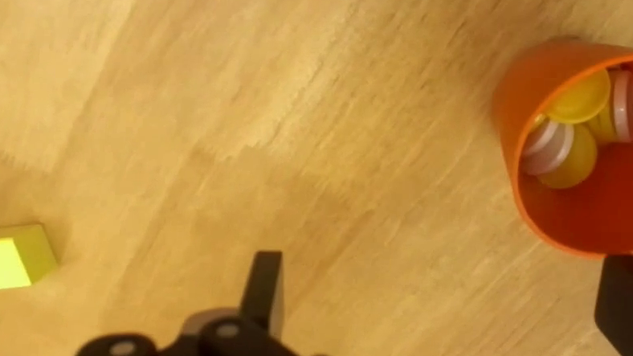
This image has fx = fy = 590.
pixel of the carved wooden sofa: No carved wooden sofa in view
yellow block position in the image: (3, 260)
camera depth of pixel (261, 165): 30.5 cm
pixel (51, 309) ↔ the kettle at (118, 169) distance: Not in the image
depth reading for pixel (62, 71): 29.2 cm
